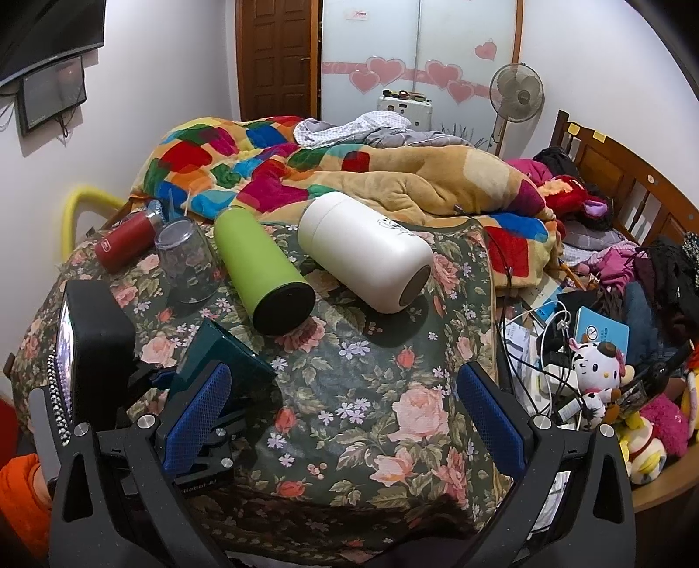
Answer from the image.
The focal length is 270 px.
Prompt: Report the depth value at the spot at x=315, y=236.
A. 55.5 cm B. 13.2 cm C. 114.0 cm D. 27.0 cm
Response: D.

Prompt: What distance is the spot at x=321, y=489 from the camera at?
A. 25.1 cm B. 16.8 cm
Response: B.

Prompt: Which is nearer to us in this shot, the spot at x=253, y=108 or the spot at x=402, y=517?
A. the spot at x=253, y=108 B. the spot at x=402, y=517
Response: B.

